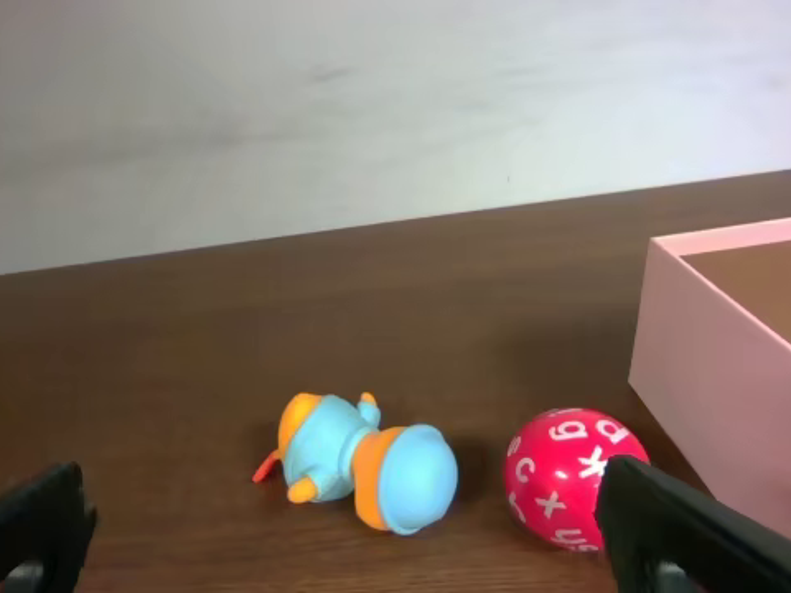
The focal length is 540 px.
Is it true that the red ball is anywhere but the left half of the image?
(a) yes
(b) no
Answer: a
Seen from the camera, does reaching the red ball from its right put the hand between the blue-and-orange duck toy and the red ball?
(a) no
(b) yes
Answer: a
